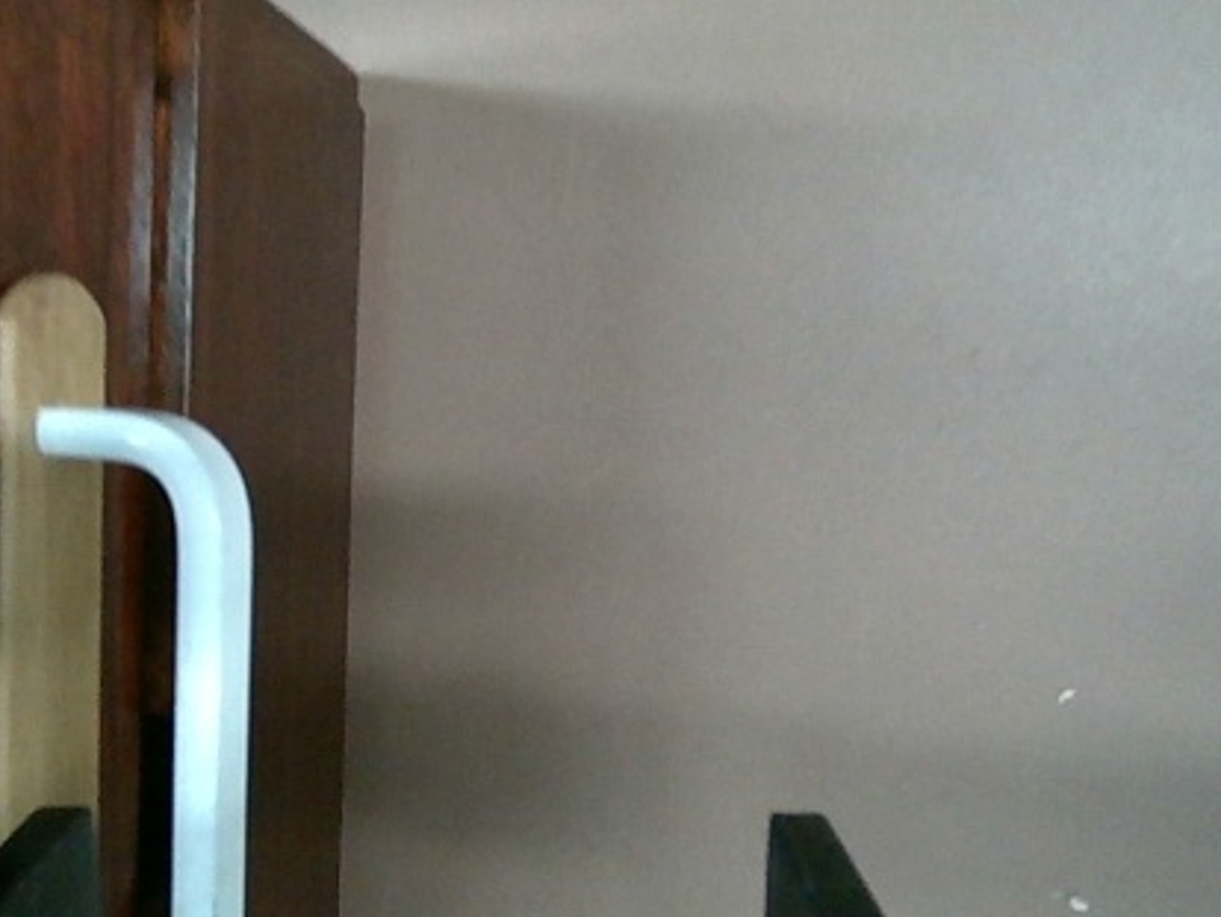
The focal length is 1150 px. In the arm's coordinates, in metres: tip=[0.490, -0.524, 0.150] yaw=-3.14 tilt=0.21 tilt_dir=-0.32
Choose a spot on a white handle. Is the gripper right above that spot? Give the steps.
White handle: pixel (160, 443)
Where the gripper would land: (579, 649)
Offset right in the image ~ -0.041 m
Offset up in the image ~ 0.062 m
Image right, in the arm's axes = (cos(yaw), sin(yaw)) = (cos(-3.14), sin(-3.14)) = (-1.000, -0.002)
Image up, in the arm's axes = (-sin(yaw), cos(yaw)) = (0.002, -1.000)
Move = offset right * image right + offset up * image up = -0.041 * (-1.000, -0.002) + 0.062 * (0.002, -1.000) = (0.041, -0.062) m
Target = tip + move = (0.490, -0.524) + (0.041, -0.062) = (0.531, -0.586) m
Length of the move = sqrt(0.041**2 + (-0.062)**2) = 0.074 m
Lined up (within 0.02 m)? 0.074 >= 0.02, so no
